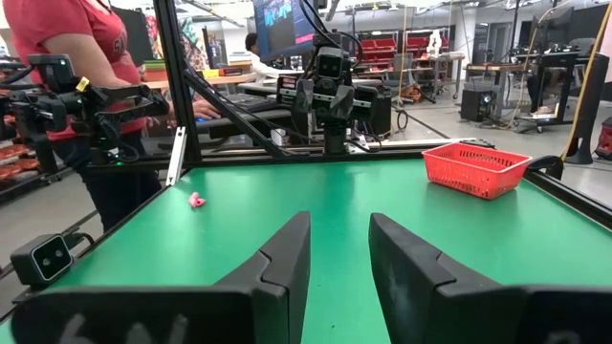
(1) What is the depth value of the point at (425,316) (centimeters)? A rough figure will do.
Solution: 6 cm.
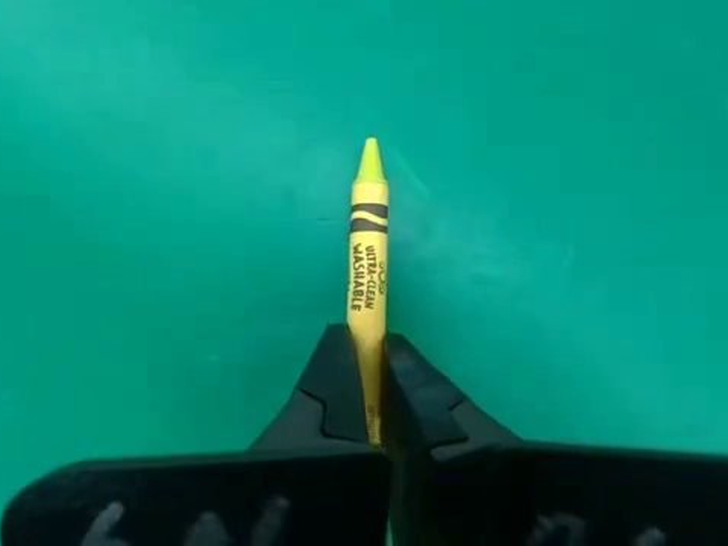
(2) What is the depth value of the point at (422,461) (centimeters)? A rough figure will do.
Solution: 6 cm.
